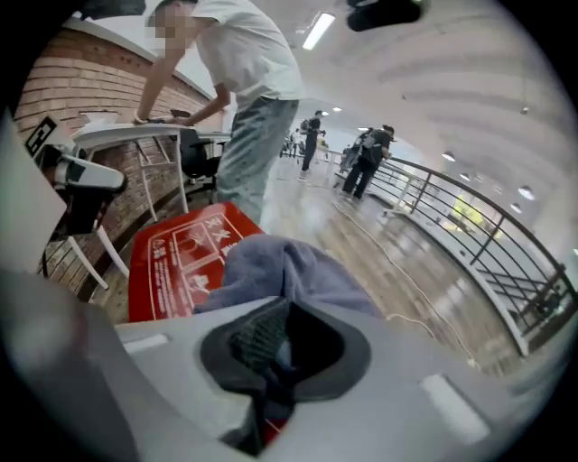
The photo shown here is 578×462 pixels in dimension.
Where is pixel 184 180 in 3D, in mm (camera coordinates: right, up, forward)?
(-1470, 710, 1588)

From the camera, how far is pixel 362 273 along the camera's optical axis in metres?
0.875

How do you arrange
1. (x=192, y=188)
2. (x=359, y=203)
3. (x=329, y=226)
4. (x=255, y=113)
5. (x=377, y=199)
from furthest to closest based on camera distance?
(x=377, y=199) > (x=359, y=203) > (x=192, y=188) > (x=329, y=226) > (x=255, y=113)

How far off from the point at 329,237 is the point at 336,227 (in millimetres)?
236

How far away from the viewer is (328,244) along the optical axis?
43.26 inches

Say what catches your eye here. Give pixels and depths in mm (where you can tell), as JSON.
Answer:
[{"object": "red box", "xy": [176, 253], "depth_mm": 142}, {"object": "cloth", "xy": [280, 271]}]

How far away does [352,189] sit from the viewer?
2330mm

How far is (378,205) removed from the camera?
92.33 inches

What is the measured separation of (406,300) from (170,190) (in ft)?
8.190

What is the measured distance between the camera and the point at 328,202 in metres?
1.943

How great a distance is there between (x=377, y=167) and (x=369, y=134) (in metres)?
0.549

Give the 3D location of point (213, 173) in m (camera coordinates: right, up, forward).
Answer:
(-0.819, 0.616, 1.312)

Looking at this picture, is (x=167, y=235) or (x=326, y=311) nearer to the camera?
(x=326, y=311)

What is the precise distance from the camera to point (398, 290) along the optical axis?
0.774m

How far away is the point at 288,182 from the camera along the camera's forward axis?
2.506 meters

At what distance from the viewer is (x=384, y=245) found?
1.221m

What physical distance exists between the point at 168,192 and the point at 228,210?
1.723 metres

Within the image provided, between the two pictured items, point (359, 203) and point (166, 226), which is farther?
point (359, 203)
